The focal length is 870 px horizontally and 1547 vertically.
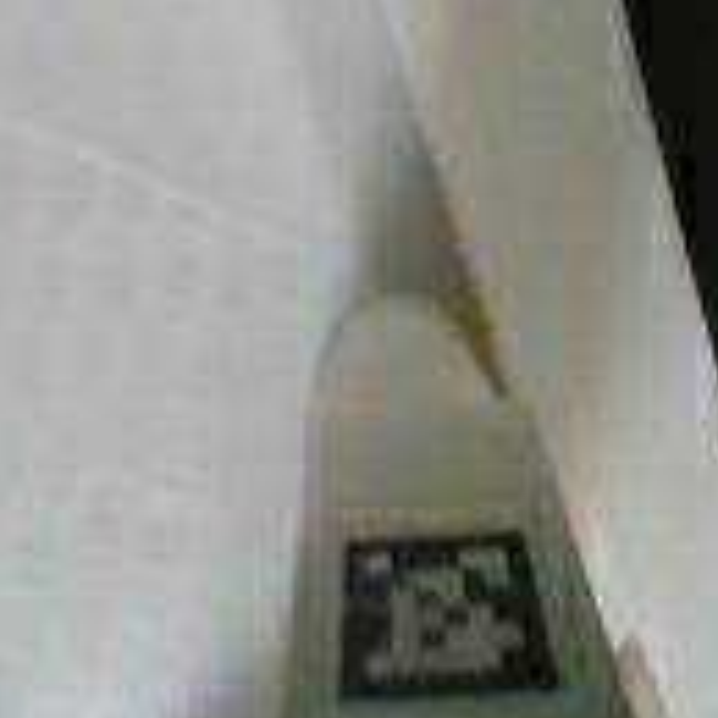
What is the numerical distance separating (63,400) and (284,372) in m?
0.036

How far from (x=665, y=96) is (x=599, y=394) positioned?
0.132ft

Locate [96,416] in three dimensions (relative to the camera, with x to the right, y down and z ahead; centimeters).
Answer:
(-4.4, 0.6, 14.8)

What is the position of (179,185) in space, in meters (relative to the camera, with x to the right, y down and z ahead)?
(-0.029, -0.016, 0.143)

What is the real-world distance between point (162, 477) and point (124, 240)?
0.93 inches

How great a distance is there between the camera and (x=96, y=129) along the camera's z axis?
0.462ft

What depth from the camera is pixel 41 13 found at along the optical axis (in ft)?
0.451

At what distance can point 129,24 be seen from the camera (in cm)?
13.9

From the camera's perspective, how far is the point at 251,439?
0.150 m

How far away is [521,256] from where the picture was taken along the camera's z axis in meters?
0.122

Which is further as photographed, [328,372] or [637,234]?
[328,372]

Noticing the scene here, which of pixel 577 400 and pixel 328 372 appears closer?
pixel 577 400

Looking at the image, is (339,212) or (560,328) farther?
(339,212)

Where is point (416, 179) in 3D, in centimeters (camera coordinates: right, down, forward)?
(1.0, -1.7, 14.5)

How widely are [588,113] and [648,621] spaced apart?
46mm

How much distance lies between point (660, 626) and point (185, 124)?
8.7 cm

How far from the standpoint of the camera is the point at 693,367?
0.415 feet

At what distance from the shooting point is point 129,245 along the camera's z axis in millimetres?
144

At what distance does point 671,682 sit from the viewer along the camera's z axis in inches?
5.29

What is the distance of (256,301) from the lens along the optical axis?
5.77 inches

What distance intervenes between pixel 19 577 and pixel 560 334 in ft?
0.306
